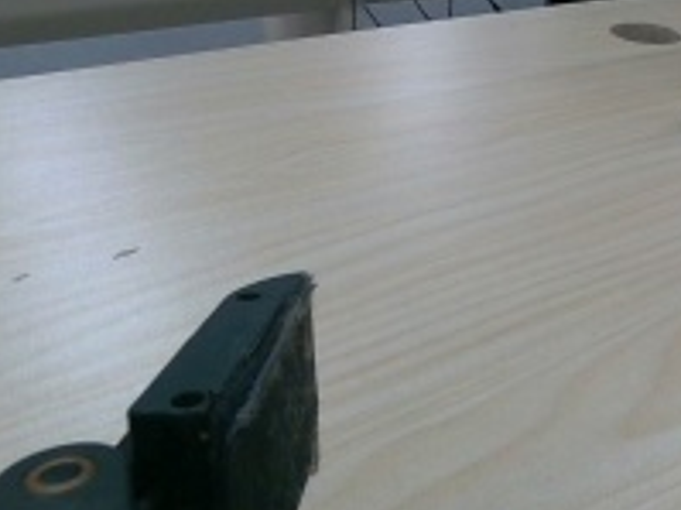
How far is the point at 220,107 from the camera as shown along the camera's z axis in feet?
1.25

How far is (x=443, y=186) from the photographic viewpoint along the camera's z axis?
30.9cm

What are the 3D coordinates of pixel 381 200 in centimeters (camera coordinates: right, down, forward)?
(1.8, -2.2, 30.2)

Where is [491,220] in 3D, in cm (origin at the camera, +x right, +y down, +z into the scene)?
(5.9, -1.3, 28.6)

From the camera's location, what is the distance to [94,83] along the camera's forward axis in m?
0.41

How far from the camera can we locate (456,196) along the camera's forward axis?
302mm

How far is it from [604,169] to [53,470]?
0.29m

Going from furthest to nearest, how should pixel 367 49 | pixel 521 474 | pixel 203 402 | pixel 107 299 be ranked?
pixel 367 49, pixel 107 299, pixel 521 474, pixel 203 402

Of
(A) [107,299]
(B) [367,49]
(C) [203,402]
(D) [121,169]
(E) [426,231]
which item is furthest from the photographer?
(B) [367,49]

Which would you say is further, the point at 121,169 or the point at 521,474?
the point at 121,169

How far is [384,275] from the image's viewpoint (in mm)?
257

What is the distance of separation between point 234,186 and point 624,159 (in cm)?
17.3

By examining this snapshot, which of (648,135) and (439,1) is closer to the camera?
(648,135)

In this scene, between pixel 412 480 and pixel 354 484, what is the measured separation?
0.047 feet

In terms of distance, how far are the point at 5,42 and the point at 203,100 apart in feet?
4.24

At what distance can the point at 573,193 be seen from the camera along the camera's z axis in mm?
301

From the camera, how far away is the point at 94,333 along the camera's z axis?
0.24 metres

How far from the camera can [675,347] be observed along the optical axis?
0.22 metres

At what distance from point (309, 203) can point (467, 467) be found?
143 millimetres

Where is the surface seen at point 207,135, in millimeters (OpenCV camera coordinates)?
(-59, -55, 356)

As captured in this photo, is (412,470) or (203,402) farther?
(412,470)

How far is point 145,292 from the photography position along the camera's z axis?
10.02 inches

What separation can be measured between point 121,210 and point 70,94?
0.13 m
